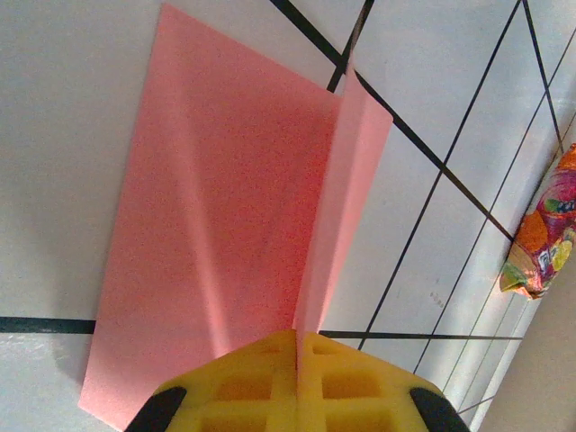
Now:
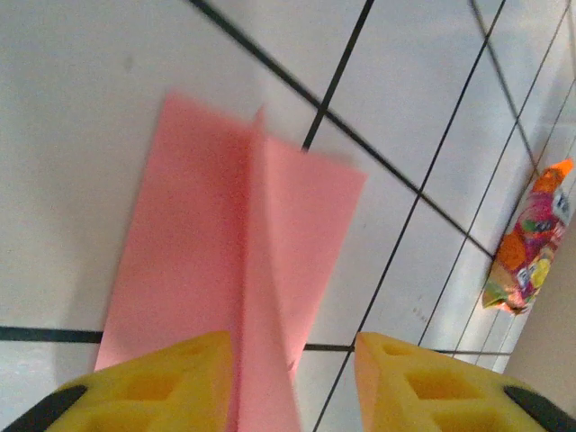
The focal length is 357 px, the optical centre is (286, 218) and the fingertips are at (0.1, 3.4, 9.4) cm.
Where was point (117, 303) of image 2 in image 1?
[110, 287]
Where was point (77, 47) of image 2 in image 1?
out of view
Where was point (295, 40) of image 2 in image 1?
out of view
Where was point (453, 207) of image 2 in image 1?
[475, 184]
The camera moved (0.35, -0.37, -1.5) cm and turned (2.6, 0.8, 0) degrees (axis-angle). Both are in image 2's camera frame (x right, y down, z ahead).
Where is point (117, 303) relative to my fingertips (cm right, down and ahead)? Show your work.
Same point in image 1: (110, 287)
Lens distortion: small
With the camera's turn undone = (110, 287) rotated by (-2.6, -0.8, 0) degrees = (102, 305)
Shift in x = 102 - 117 = -15 px
Pixels from centre = 102 - 286 = -184 px
Depth = (focal length × move right - pixels from centre × move ahead) / shift = (357 × 0.35 - (-184) × (-1.5)) / (-15) = (124.95 - 276) / (-15) = -151.05 / (-15) = 10.1 cm
Right of the camera = (x - centre x) × depth / focal length = (117 - 286) × 10.1 / 357 = -4.8 cm
Down from the camera = (y - centre y) × depth / focal length = (303 - 218) × 10.1 / 357 = 2.4 cm
From the fingertips = (right, down, depth) - fingertips = (-4.8, 2.4, 10.1) - (0.1, 3.4, 9.4) = (-4.9, -1.0, 0.7) cm
Would the fingertips close on that exact spot? maybe
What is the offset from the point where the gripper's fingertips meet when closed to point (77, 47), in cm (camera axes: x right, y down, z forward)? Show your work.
Same point in image 1: out of view, so can't triangulate
Estimated depth ≈ 8.2 cm
Right of the camera = (x - centre x) × depth / focal length = (77 - 286) × 8.2 / 357 = -4.8 cm
Down from the camera = (y - centre y) × depth / focal length = (47 - 218) × 8.2 / 357 = -3.9 cm
From the fingertips = (right, down, depth) - fingertips = (-4.8, -3.9, 8.2) - (0.1, 3.4, 9.4) = (-4.9, -7.3, -1.2) cm
Would the fingertips close on that exact spot? no
